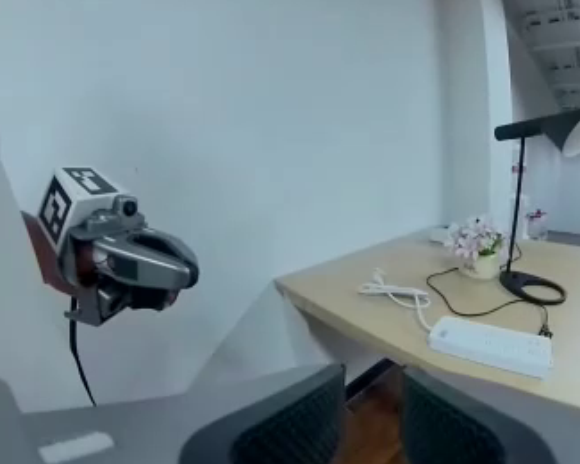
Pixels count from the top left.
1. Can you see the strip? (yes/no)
Yes.
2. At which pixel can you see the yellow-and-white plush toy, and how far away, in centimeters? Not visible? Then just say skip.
skip
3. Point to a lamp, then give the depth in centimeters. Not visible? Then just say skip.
(555, 131), 38 cm
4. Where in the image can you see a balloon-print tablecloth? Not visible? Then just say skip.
skip
